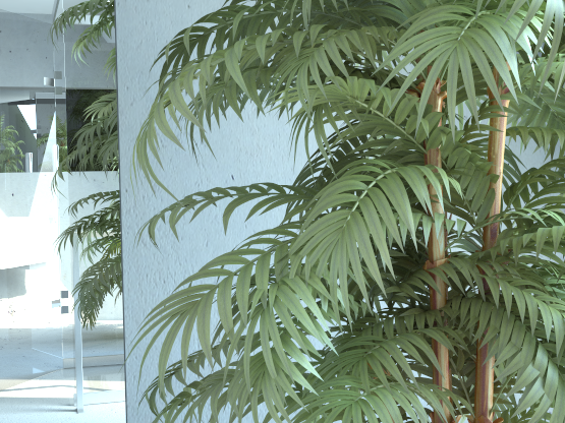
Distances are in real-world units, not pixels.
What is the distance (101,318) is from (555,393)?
55.7 inches

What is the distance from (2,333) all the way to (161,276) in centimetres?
41

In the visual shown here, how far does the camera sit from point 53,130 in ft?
7.35

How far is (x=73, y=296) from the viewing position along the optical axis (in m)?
2.26

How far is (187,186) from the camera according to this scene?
7.63ft

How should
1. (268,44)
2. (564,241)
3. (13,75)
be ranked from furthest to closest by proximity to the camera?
(13,75)
(564,241)
(268,44)

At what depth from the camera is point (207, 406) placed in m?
2.35

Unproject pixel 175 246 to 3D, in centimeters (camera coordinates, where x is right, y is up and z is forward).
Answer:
(-27, -9, 232)

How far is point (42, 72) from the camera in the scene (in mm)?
2232

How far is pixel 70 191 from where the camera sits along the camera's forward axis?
2257 millimetres

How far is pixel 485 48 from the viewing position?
0.95 meters

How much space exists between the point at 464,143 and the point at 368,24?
0.25 meters

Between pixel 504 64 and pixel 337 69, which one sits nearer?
pixel 504 64

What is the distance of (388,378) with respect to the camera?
1275mm

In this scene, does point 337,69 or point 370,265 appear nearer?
point 370,265

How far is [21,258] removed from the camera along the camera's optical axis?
2225 mm

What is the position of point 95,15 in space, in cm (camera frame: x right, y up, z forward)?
(-47, 49, 227)

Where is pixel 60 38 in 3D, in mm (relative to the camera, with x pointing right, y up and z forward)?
(-548, 429, 2244)

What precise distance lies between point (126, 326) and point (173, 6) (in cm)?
82

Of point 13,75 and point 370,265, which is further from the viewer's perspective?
point 13,75

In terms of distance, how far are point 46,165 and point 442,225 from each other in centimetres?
125

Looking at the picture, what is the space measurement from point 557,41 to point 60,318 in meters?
1.65

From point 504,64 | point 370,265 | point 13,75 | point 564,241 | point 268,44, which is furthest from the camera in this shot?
point 13,75
